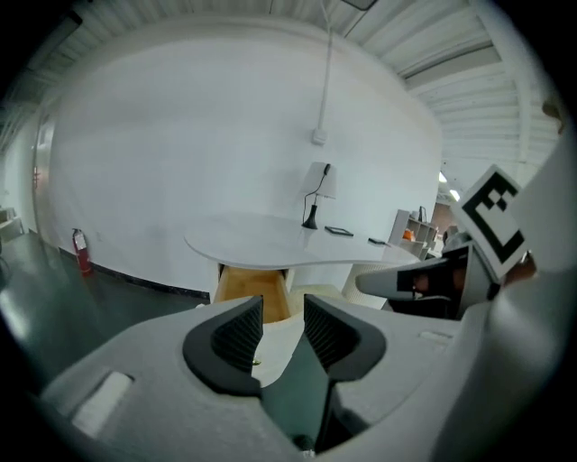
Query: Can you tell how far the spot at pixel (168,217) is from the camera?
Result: 755 mm
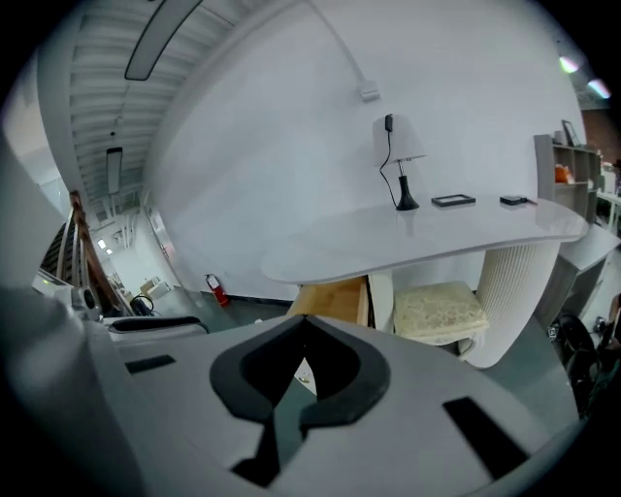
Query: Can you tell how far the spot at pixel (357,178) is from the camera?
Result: 723 mm
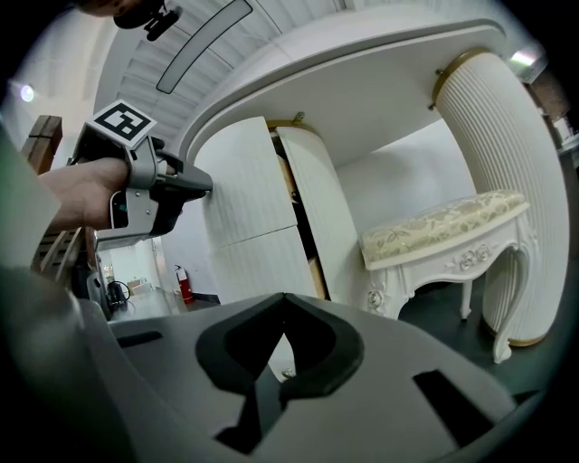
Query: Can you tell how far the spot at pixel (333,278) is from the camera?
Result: 253 mm
